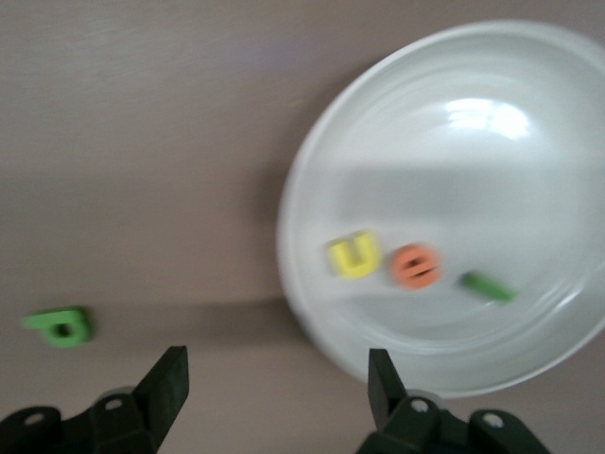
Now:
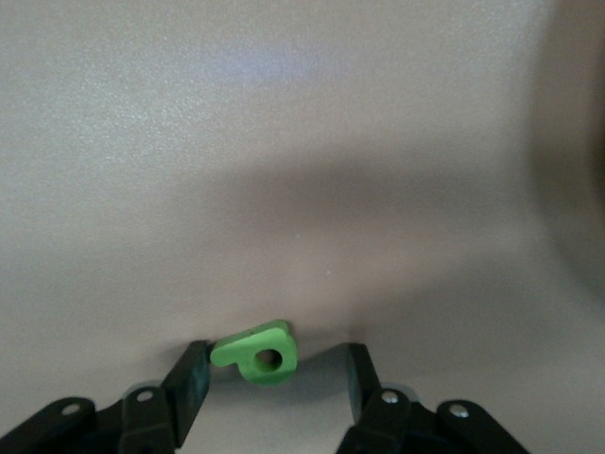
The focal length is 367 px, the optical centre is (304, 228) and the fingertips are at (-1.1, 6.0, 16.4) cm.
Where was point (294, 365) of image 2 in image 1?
[79, 338]
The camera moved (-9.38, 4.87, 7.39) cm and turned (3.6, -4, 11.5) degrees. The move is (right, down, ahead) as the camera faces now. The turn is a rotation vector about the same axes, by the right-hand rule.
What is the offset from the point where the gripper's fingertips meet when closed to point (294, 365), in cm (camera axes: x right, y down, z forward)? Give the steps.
Same point in image 1: (79, 338)
Lens distortion: small
With the camera's turn undone = (79, 338) rotated by (-3.6, 4, -11.5) degrees = (136, 399)
Parallax in x = 136 - 294 = -158 px
Pixels from centre = 136 - 304 = -168 px
Depth = (focal length * move right - pixels from centre * move ahead) / parallax = (367 * (-9.38) - (-168) * 7.39) / (-158) = (-3442.46 - (-1241.52)) / (-158) = -2200.94 / (-158) = 13.9 cm
Right of the camera = (x - centre x) * depth / focal length = (294 - 304) * 13.9 / 367 = -0.4 cm
Down from the camera = (y - centre y) * depth / focal length = (365 - 228) * 13.9 / 367 = 5.2 cm
Offset = (right, down, depth) - fingertips = (-0.4, 5.2, 13.9) - (-1.1, 6.0, 16.4) = (0.7, -0.8, -2.5) cm
Between the fingers? maybe
